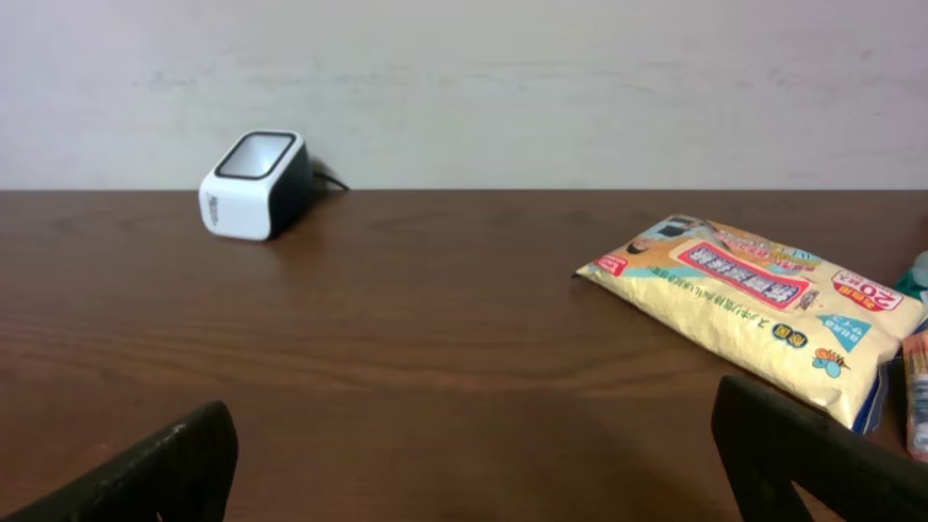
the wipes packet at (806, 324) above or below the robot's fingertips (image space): above
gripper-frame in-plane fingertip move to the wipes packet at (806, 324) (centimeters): 22.8 right, 9.6 down
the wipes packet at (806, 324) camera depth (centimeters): 30.8
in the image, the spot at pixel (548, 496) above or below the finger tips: below
